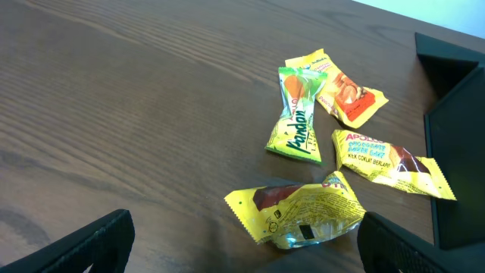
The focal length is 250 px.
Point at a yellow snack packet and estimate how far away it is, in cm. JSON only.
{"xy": [297, 215], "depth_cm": 18.1}
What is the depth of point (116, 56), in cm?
30.9
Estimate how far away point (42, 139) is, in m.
0.227
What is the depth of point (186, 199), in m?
0.211
